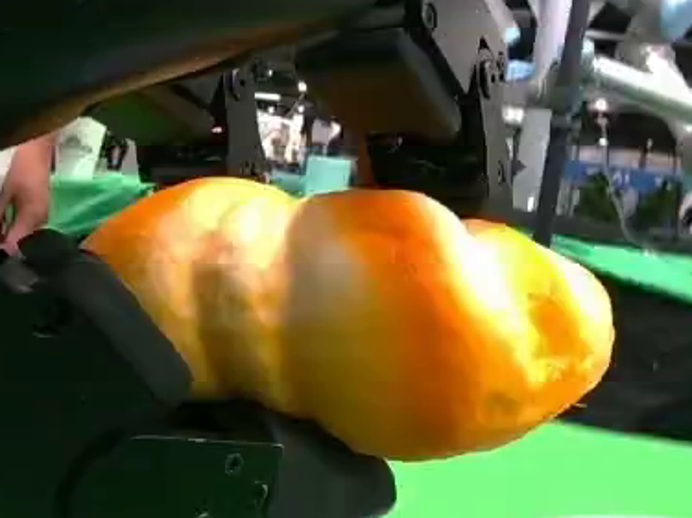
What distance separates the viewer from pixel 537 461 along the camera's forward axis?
0.438m

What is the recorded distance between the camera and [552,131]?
93.0 centimetres

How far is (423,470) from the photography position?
404 millimetres

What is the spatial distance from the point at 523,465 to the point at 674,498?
8.4 cm

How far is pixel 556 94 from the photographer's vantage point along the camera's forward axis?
3.097 feet

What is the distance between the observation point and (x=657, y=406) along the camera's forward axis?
0.892 meters

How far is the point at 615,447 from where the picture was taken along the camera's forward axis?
1.589 feet

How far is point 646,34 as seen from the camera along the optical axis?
1.709 metres

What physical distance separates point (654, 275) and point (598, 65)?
71.2cm

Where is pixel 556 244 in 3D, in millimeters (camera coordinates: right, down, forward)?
(287, -20, 975)

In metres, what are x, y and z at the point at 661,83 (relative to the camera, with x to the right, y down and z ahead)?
(0.670, -0.373, 1.478)

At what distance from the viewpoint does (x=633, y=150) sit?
5409mm

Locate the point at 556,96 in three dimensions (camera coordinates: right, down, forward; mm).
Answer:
(281, -218, 944)

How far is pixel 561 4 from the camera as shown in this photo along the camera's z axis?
5.624ft
